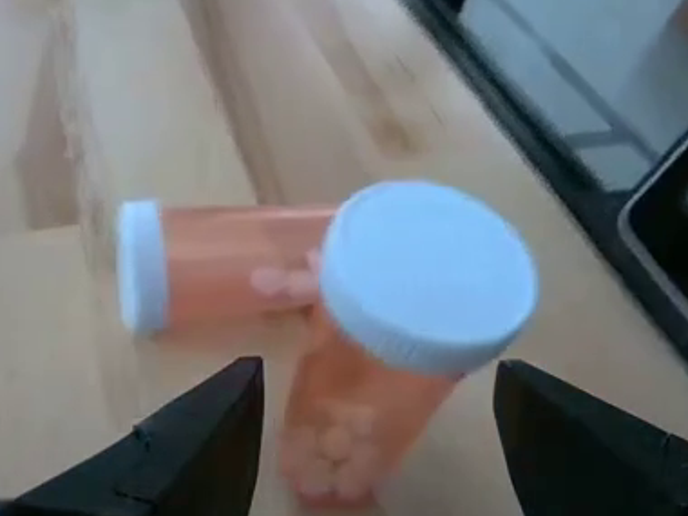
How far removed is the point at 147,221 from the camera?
4.56 inches

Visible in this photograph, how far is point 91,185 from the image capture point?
0.149 meters

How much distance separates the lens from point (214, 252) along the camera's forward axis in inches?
4.76

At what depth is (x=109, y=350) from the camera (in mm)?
121

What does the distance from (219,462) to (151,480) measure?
0.050ft

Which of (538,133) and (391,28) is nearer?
(538,133)

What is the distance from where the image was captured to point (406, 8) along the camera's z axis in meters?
0.254

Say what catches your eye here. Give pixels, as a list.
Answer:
- upright pink medicine bottle (377, 381)

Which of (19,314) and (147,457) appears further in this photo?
(19,314)

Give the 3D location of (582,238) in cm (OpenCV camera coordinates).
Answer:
(7.2, -0.6, 17.9)

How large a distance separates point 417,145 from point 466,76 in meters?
0.054

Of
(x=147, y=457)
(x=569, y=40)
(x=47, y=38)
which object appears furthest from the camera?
(x=569, y=40)

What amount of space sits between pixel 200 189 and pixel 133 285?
0.047 meters

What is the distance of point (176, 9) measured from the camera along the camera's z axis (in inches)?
8.37

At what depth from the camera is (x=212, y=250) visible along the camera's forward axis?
12.1cm

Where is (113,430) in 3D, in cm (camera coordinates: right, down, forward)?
(-4.4, 3.3, 11.0)

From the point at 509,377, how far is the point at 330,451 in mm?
33

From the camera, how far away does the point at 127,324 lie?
0.124m
